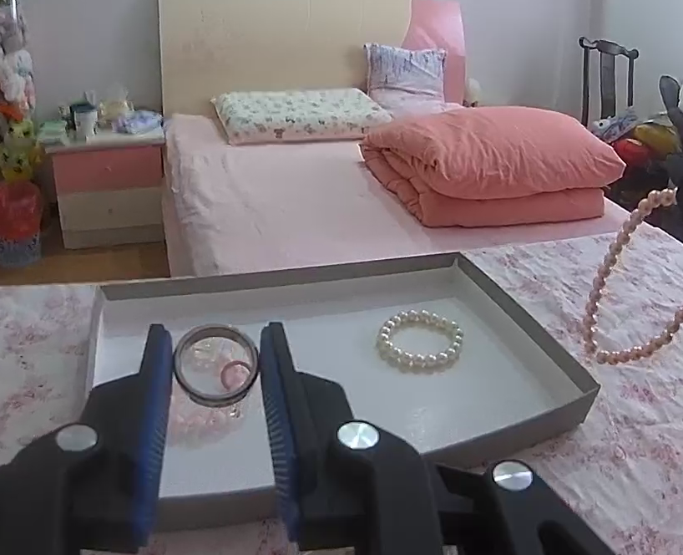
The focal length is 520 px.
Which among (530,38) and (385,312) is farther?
(530,38)

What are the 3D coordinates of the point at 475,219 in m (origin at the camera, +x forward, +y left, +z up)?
(1.341, -0.363, 0.145)

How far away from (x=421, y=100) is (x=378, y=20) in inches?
16.87

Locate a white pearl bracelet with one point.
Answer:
[420, 341]

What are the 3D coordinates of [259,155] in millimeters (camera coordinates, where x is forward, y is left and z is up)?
(1699, 275, 414)

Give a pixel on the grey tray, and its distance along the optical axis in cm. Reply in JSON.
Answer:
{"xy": [528, 320], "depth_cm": 39.7}

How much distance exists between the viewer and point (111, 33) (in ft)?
6.037

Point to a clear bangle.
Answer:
(194,389)

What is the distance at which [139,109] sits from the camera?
2.041m

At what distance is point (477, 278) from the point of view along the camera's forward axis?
46.0 cm

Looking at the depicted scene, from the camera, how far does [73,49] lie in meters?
1.804

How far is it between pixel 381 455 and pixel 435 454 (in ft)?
0.699

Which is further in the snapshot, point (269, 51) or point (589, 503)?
point (269, 51)

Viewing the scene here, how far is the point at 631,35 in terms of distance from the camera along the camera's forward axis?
96.72 inches

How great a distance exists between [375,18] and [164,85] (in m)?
1.028

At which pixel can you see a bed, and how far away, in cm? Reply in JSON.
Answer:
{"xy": [303, 206], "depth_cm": 139.5}

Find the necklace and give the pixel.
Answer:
(629, 306)

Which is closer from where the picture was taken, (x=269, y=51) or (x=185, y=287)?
(x=185, y=287)

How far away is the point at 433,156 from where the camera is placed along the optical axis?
1263 millimetres

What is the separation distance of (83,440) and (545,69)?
10.655ft

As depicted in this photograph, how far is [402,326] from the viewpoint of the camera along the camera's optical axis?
16.85 inches

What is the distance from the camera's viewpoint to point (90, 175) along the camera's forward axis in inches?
69.81
